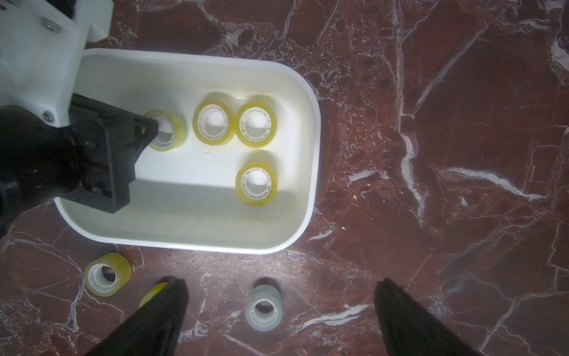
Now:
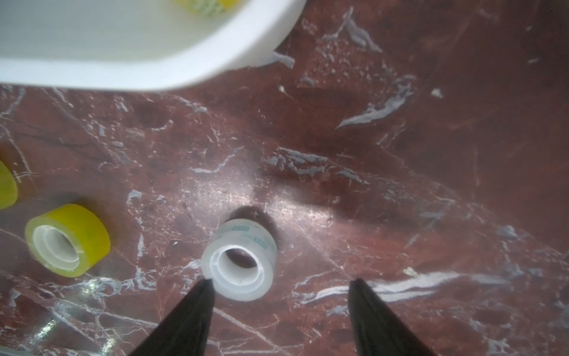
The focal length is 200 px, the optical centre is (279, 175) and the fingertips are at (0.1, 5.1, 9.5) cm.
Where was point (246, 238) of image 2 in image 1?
[268, 295]
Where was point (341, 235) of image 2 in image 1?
[313, 290]
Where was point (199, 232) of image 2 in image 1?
[240, 294]
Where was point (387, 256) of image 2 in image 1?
[335, 298]
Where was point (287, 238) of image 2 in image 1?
[287, 293]
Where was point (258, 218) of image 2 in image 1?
[272, 283]
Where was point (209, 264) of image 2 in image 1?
[249, 311]
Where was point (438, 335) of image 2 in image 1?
[366, 342]
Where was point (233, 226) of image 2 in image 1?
[260, 289]
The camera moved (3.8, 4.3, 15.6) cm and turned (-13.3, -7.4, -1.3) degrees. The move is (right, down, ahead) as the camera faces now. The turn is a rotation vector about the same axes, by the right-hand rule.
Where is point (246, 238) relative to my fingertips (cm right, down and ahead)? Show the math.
Same point in image 1: (268, 295)
Lens distortion: small
With the camera's turn undone = (268, 295) rotated by (13.3, 7.4, 1.3) degrees = (292, 239)
Parallax in x = 292 - 246 = 46 px
Pixels from centre = 292 - 279 = 13 px
Depth = (focal length * move right - pixels from centre * move ahead) / parallax = (200 * 3.8 - 13 * 15.6) / 46 = (760 - 202.8) / 46 = 557.2 / 46 = 12.1 cm
Right of the camera ~ -2.0 cm
Down from the camera ~ 3.6 cm
From the fingertips = (right, down, depth) - fingertips = (-2.0, 3.6, 12.1) - (0.1, 5.1, 9.5) = (-2.1, -1.5, 2.6) cm
Between the fingers? no
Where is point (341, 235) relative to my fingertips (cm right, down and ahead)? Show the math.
Same point in image 1: (313, 290)
Lens distortion: small
With the camera's turn undone = (313, 290) rotated by (13.3, 7.4, 1.3) degrees = (334, 238)
Parallax in x = 334 - 341 = -7 px, too small to triangulate
Estimated depth ~ 12.8 cm
Right of the camera ~ 4.0 cm
Down from the camera ~ 3.6 cm
From the fingertips = (right, down, depth) - fingertips = (4.0, 3.6, 12.8) - (0.1, 5.1, 9.5) = (3.9, -1.5, 3.3) cm
Between the fingers? no
